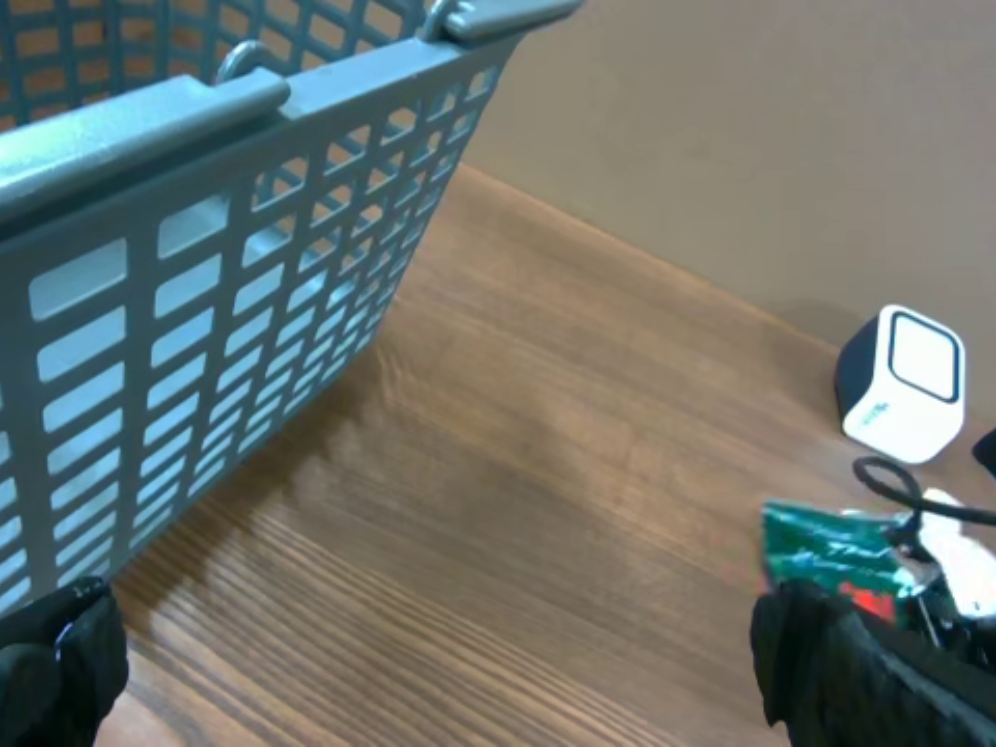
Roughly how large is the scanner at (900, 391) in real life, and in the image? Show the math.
True span ≈ 14.1 cm
Edge pixels: (874, 450), (933, 319)
Span in the image = √((933 − 874)² + (450 − 319)²) = 144 px
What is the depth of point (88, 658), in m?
0.088
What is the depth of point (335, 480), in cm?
42.2
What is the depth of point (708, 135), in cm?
65.4
